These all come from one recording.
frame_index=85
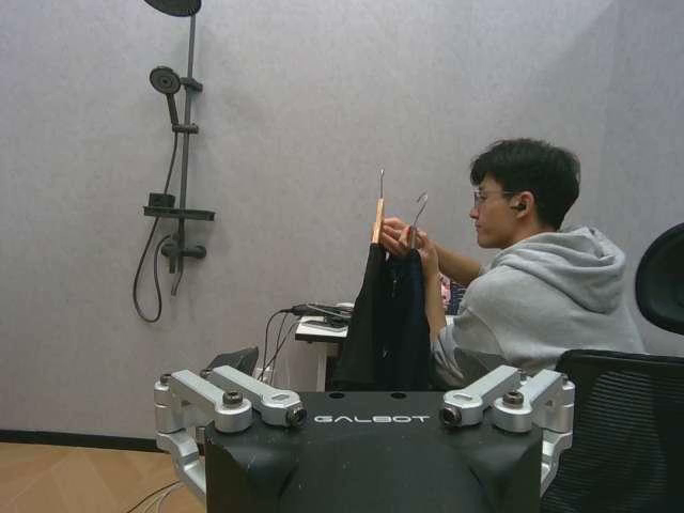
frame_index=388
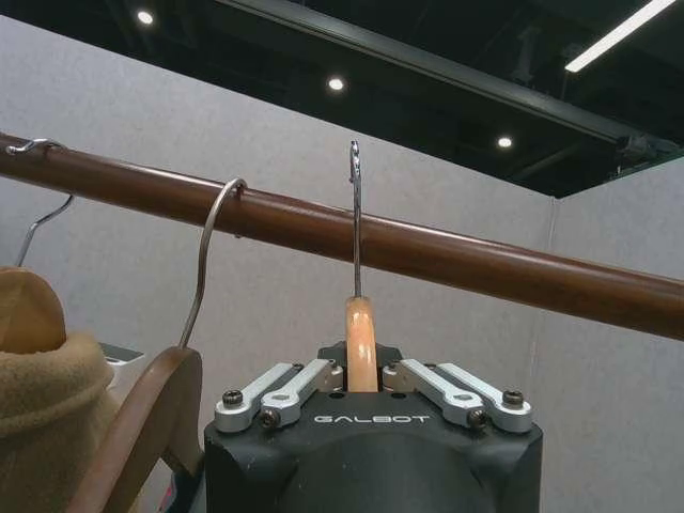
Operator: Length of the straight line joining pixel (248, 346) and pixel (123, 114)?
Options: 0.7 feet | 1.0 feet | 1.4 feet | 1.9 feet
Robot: 1.9 feet
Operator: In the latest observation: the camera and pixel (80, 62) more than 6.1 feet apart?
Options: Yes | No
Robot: No
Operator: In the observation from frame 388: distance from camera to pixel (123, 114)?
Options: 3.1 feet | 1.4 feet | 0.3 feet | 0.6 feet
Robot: 3.1 feet
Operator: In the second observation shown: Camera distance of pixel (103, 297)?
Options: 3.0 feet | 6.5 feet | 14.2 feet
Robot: 3.0 feet
